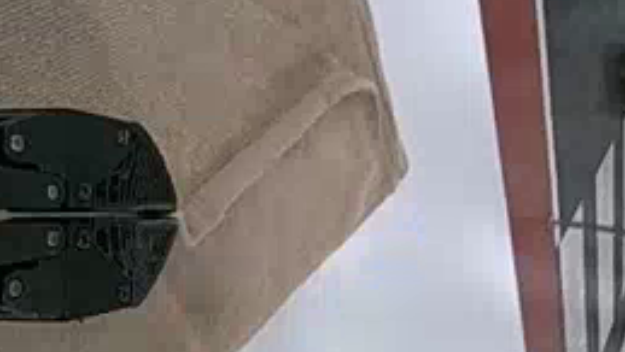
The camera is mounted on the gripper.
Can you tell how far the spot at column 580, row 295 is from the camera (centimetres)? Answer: Roughly 405.5 centimetres
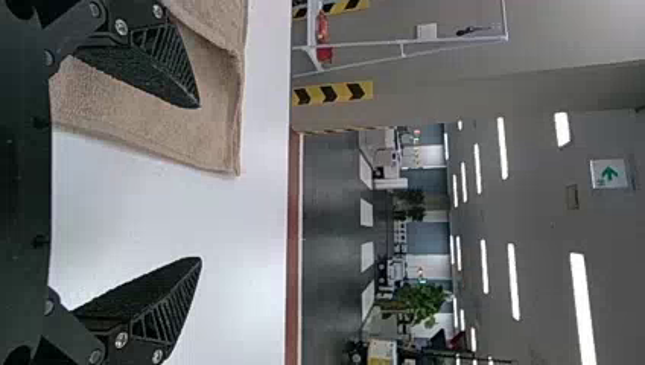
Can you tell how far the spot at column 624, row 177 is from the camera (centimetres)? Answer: Roughly 250.4 centimetres
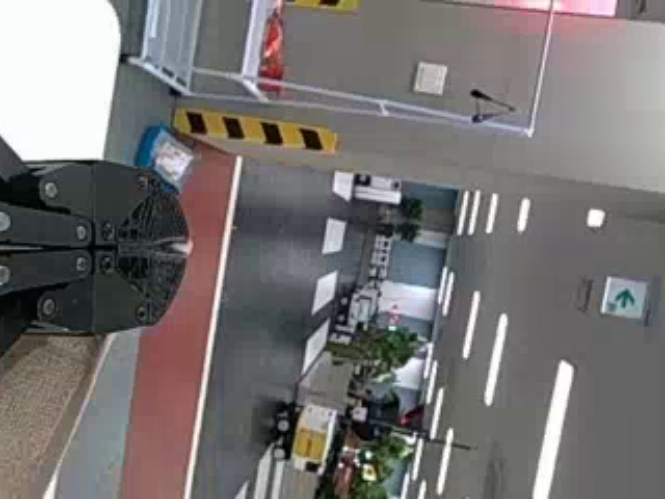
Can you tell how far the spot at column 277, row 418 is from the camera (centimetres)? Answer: Roughly 566.0 centimetres
